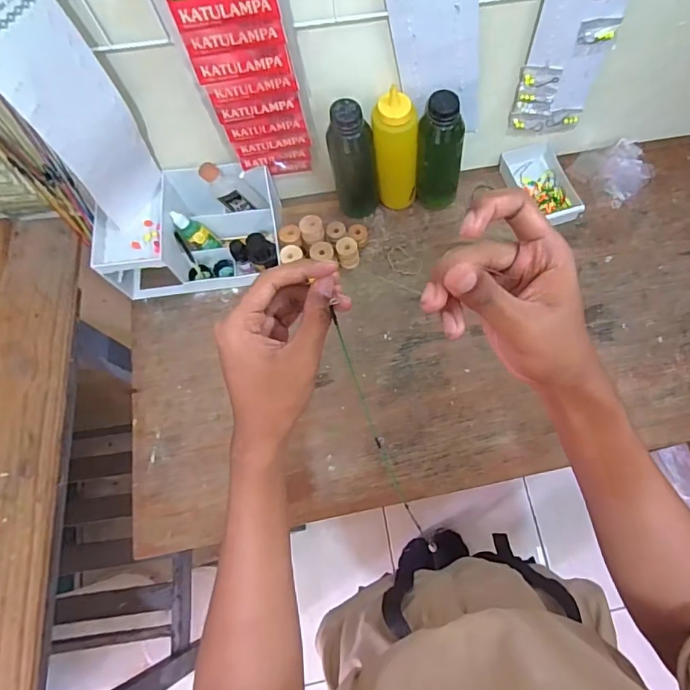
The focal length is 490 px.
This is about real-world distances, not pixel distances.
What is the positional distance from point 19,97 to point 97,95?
77mm

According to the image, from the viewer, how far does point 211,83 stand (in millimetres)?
571

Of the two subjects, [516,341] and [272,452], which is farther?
[272,452]

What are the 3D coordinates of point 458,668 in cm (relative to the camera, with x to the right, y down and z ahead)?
(8.2, 22.6, 33.3)

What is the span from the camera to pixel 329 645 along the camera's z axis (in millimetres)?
544

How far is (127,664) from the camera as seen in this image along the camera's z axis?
1090mm

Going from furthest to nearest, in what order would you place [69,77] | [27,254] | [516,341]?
[27,254]
[69,77]
[516,341]

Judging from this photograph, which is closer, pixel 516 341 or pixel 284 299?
pixel 516 341

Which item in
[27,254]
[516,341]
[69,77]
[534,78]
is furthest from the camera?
[27,254]

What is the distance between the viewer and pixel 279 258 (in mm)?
733

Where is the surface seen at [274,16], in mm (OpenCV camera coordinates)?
(-64, -328, 507)

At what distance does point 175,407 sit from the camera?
0.724m

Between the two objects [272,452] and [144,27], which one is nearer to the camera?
[272,452]

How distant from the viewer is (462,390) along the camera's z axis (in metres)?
0.672

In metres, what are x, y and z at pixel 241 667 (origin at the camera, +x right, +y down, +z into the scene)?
(-0.062, 0.209, 0.331)

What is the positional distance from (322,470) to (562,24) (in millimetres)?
623

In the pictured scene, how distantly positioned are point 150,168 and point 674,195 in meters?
0.798

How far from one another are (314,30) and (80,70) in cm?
24.0

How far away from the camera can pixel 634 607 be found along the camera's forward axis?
1.075ft

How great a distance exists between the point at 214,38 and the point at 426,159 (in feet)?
0.984

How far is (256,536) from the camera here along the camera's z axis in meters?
0.343

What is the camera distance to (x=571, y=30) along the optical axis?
0.548 meters

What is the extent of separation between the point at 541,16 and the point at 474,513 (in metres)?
1.127
